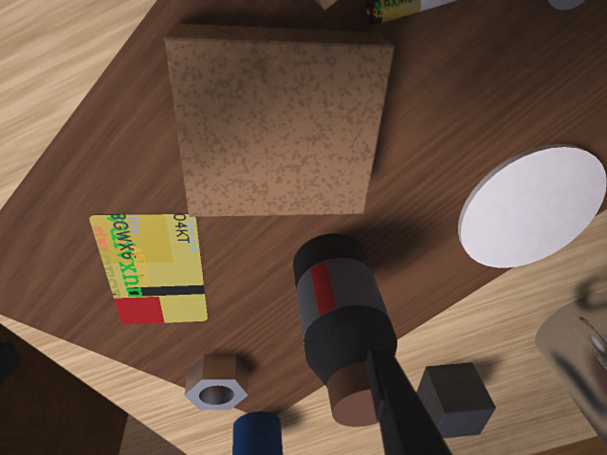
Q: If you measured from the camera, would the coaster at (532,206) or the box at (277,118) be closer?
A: the box
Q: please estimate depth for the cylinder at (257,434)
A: approx. 32 cm
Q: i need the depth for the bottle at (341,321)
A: approx. 18 cm
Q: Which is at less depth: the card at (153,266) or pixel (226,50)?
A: pixel (226,50)
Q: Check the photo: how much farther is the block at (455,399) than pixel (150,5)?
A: approx. 15 cm
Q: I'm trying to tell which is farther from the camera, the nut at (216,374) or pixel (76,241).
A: the nut at (216,374)
